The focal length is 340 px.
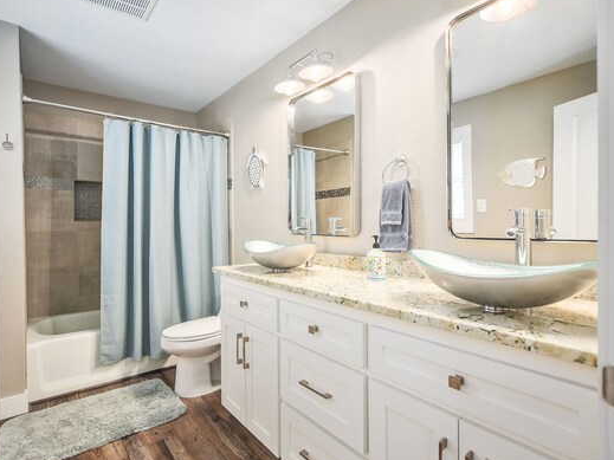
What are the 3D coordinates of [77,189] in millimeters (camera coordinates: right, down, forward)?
(-1964, -343, 2792)

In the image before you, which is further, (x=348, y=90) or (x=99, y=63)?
(x=99, y=63)

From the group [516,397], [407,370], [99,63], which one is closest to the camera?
[516,397]

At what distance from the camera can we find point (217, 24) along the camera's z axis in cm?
196

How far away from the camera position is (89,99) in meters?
2.83

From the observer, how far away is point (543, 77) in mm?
1213

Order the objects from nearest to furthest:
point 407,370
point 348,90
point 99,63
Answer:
point 407,370 < point 348,90 < point 99,63

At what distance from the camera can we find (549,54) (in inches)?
47.5

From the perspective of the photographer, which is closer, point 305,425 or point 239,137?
point 305,425

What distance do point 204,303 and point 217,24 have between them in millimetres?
1981

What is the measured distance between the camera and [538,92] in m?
1.22

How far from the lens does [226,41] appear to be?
2.14 metres

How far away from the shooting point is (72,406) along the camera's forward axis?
1.96 meters

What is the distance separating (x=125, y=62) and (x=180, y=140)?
62 cm

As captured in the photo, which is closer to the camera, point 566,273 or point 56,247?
point 566,273

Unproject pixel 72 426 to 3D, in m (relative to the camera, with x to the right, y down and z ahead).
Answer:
(-1.27, 1.06, 1.76)

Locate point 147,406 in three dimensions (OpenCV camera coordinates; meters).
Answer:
(-0.97, 1.06, 1.98)

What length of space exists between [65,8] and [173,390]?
2.32 m

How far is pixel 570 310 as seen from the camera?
97cm

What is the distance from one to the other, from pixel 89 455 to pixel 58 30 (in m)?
2.33

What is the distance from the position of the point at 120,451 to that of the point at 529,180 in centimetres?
212

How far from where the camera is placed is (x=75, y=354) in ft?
7.11

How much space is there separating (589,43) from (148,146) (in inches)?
98.0
